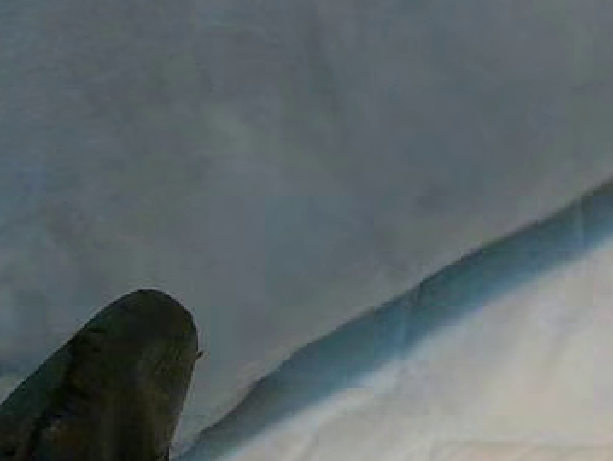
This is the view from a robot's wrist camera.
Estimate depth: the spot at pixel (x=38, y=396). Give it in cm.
7.1

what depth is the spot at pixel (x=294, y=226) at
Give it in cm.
23.7

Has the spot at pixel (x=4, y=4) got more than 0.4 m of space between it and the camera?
no

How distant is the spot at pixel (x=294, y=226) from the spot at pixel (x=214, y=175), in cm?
3.2

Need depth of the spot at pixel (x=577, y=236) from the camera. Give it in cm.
32.8

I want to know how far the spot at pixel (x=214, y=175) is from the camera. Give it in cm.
22.5

